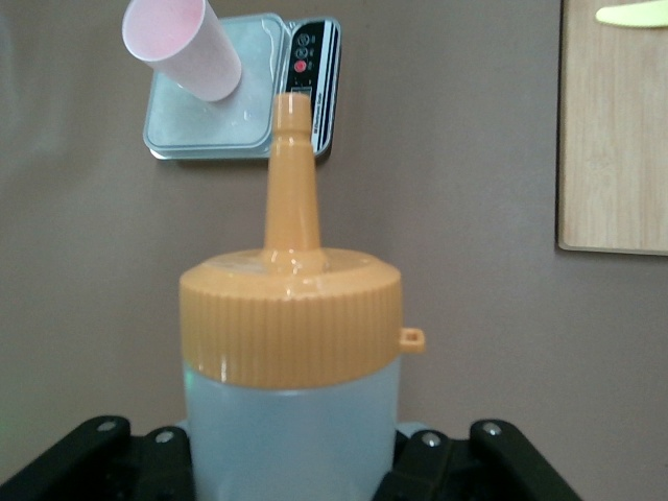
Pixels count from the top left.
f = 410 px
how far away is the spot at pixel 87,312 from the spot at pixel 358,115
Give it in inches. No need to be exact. around 14in
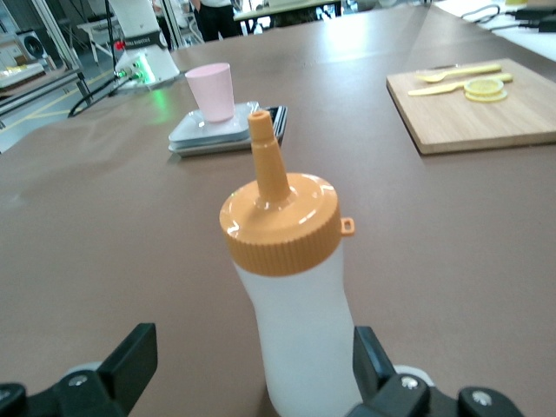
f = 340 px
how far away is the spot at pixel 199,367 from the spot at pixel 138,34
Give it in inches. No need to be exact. around 42in
